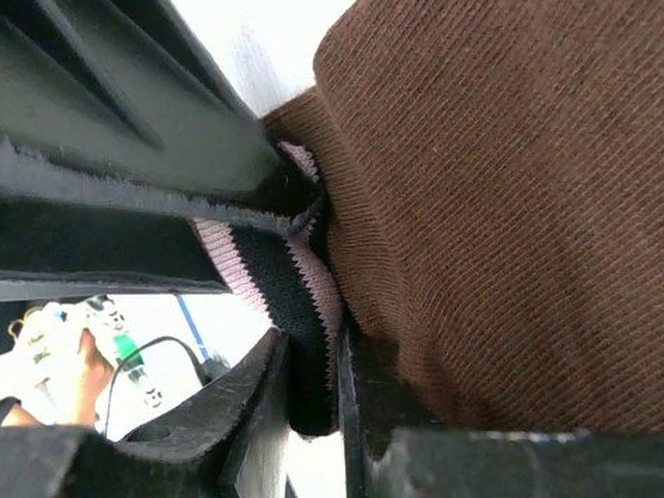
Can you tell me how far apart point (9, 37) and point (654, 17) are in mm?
101

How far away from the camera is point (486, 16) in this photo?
73 millimetres

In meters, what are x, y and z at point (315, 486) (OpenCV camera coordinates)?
(-0.008, 0.119, 0.273)

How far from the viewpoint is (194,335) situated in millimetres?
347

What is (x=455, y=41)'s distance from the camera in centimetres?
7.8

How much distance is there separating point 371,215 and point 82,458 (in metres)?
0.086

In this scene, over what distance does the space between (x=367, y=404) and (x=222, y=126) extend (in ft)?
0.216

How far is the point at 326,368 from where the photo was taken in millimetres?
132

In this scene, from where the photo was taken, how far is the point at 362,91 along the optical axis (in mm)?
92

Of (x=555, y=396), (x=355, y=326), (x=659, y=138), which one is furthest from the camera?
(x=355, y=326)

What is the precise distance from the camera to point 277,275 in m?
0.130

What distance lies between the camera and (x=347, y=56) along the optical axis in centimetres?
9.1

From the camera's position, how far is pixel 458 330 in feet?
0.310

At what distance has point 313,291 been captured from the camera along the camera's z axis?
13.0cm

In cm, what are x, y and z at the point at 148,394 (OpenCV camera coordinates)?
(-26.9, 21.4, 80.2)

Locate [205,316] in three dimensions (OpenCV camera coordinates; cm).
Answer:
(-7.2, 3.9, 31.7)

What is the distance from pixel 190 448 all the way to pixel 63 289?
0.082 meters

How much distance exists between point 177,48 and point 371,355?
7.7cm

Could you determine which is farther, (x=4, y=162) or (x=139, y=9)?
(x=139, y=9)

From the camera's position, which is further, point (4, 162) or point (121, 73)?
point (121, 73)

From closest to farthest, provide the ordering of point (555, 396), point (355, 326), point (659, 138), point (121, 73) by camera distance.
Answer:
point (659, 138) < point (555, 396) < point (121, 73) < point (355, 326)

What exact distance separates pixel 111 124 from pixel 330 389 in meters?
0.076

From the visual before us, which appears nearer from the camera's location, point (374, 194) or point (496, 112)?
point (496, 112)
